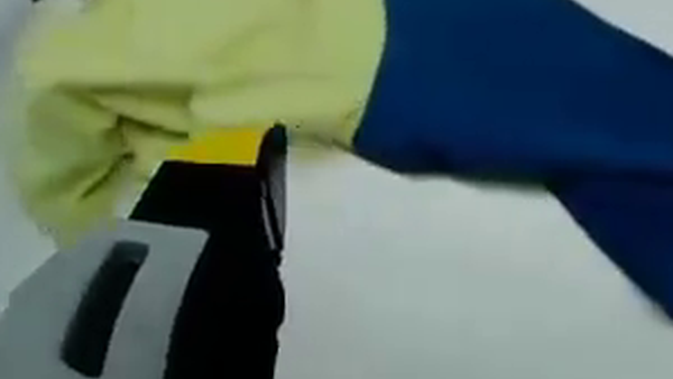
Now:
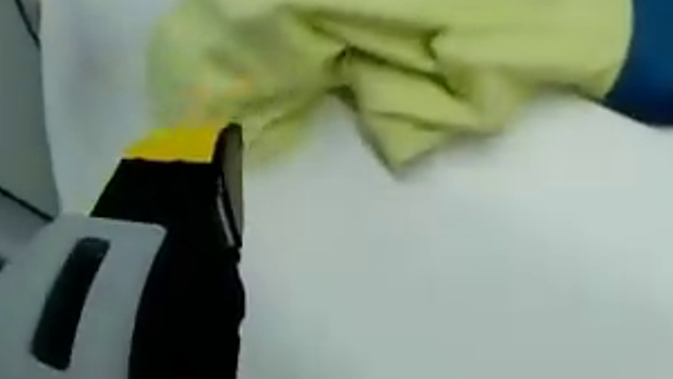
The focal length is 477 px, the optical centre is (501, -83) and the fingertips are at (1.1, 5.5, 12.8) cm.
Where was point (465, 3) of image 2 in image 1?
[220, 55]
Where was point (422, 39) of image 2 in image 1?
[182, 100]
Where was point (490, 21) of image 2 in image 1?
[241, 73]
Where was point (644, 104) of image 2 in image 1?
[392, 152]
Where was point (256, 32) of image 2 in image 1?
[44, 115]
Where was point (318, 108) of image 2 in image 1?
[119, 174]
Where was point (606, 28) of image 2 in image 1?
[355, 64]
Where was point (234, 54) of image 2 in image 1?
[38, 136]
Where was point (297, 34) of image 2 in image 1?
[75, 112]
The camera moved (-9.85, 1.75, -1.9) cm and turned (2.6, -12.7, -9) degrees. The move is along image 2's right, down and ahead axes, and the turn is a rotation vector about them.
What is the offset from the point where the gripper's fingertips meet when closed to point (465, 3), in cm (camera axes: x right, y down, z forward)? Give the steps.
In image 1: (220, 55)
Lens distortion: too large to triangulate
Estimated depth: about 30.8 cm
Right of the camera = (x - centre x) * depth / focal length = (465 - 501) * 30.8 / 477 = -2.3 cm
Down from the camera = (y - centre y) * depth / focal length = (3 - (-83)) * 30.8 / 477 = 5.6 cm
Offset = (right, down, depth) - fingertips = (-2.3, 5.6, 30.8) - (1.1, 5.5, 12.8) = (-3.4, 0.1, 18.0) cm
Is that point where the fingertips would close? no
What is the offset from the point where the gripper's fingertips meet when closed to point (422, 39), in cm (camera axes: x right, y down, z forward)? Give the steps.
In image 1: (182, 100)
Lens distortion: too large to triangulate
Estimated depth: about 25.3 cm
Right of the camera: about -4.3 cm
Down from the camera: about 6.7 cm
Offset = (right, down, depth) - fingertips = (-4.3, 6.7, 25.3) - (1.1, 5.5, 12.8) = (-5.4, 1.2, 12.5) cm
Is that point where the fingertips would close? no
